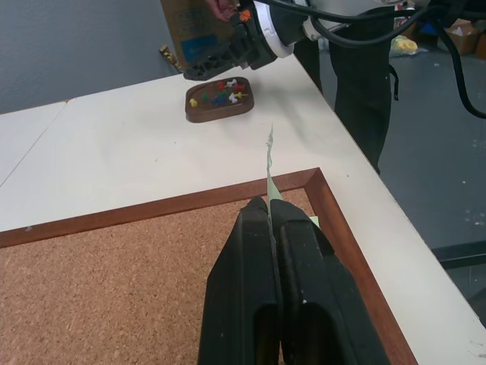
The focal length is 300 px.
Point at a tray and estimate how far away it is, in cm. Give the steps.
Location: (219, 103)
Edges: (184, 106), (252, 92)
Size in the image = √((252 - 184)² + (106 - 92)²) = 69 px
Real size ≈ 8.9 cm
Distance = focal length × real size / size in the image = 300 × 8.9 / 69 = 38.7 cm
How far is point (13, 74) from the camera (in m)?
0.603
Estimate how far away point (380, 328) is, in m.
0.149
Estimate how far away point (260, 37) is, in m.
0.300
